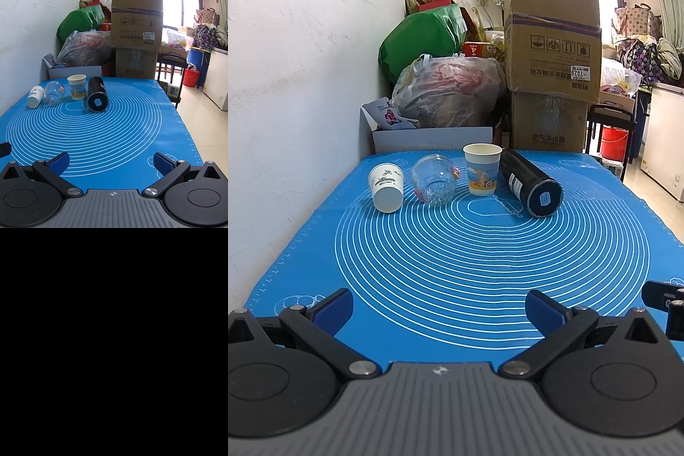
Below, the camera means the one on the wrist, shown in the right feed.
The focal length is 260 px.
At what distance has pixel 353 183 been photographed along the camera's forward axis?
55.5cm

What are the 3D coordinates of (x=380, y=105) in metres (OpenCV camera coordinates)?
(-0.202, -0.336, 0.641)

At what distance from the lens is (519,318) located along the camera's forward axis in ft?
0.828

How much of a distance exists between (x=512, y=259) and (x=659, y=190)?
6.486 ft

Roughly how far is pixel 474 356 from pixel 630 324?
0.170m

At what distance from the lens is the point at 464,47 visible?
36.80 inches

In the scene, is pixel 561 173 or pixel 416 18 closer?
pixel 561 173

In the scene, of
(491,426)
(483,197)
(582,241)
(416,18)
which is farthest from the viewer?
(416,18)

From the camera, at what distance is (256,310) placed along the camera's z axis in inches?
9.68

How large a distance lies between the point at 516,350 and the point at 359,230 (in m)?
0.294

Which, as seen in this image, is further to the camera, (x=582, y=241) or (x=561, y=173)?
(x=561, y=173)

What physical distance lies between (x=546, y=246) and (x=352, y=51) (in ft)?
2.283

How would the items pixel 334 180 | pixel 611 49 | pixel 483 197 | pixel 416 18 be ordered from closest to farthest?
pixel 483 197, pixel 334 180, pixel 416 18, pixel 611 49

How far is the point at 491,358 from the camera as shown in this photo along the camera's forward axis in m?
0.216

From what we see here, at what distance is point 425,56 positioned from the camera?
69.0 cm

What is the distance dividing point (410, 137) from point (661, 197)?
1815 millimetres

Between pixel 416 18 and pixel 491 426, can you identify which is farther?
pixel 416 18

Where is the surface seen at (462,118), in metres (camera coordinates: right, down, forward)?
(0.023, -0.316, 0.713)

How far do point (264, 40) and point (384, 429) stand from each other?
1.640ft

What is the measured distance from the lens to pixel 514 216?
416 mm

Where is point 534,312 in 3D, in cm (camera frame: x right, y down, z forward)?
(4.1, 4.3, 12.6)

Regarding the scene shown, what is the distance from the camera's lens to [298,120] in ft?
1.309

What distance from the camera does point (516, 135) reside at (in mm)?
764
